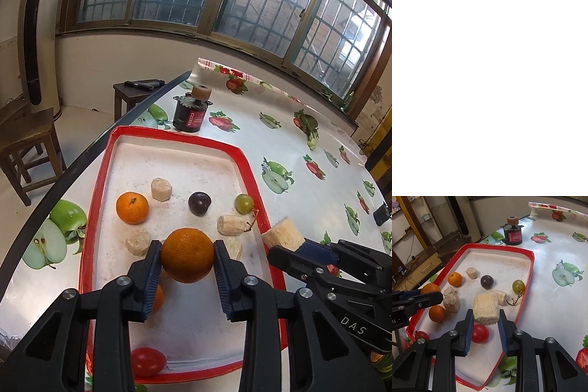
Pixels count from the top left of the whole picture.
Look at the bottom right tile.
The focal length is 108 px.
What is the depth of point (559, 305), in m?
0.167
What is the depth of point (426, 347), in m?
0.061
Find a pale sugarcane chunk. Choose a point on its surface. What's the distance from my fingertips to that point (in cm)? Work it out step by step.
Where the fingertips would meet: at (485, 314), depth ≈ 12.9 cm
Pale sugarcane chunk: at (485, 310), depth ≈ 10.8 cm
Forward = object depth - fingertip depth = 10.8 - 12.9 = -2.1 cm
Right of the fingertips ≈ 0.0 cm
Down from the fingertips ≈ -1.0 cm
Total distance = sqrt(forward^2 + right^2 + down^2) = sqrt((-2.1)^2 + 0.0^2 + (-1.0)^2) = 2.3 cm
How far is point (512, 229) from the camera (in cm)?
28.5
